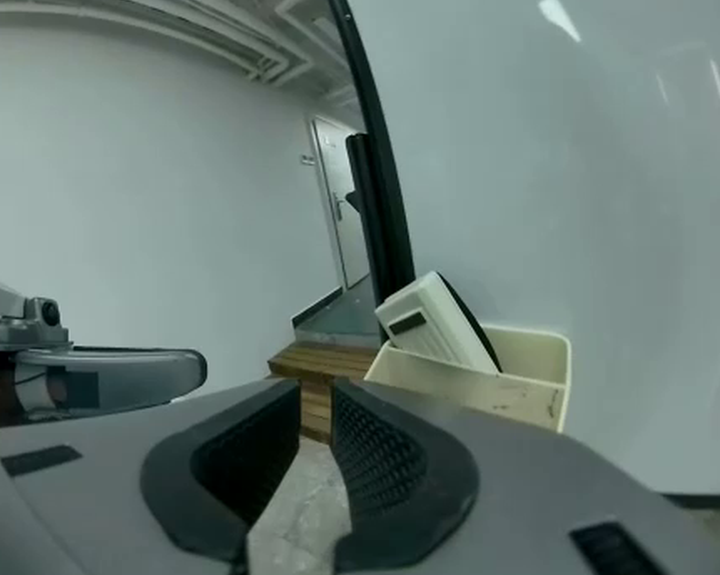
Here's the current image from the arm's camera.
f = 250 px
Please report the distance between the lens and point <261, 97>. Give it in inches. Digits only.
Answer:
68.7
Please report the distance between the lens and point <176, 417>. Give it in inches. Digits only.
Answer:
2.4
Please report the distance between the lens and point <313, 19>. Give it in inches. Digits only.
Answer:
50.1
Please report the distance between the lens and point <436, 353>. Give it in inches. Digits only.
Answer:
6.8
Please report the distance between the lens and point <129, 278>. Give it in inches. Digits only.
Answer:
36.5
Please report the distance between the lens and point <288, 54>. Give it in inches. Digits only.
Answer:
61.8
